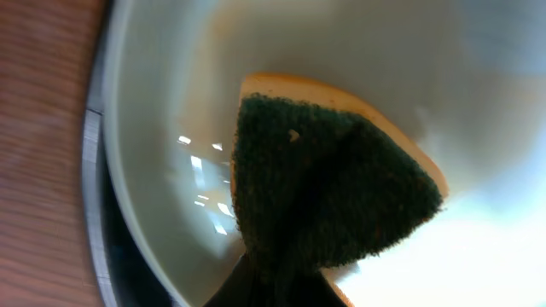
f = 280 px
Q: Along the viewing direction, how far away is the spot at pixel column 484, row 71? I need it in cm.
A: Estimated at 8.2 centimetres.
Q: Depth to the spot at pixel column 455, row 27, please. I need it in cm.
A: Around 7.9 centimetres.
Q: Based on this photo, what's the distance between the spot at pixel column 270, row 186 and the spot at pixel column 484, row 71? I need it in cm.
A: My estimate is 7.2 centimetres.
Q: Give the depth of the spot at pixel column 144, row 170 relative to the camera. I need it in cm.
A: I'd estimate 9.7 centimetres.
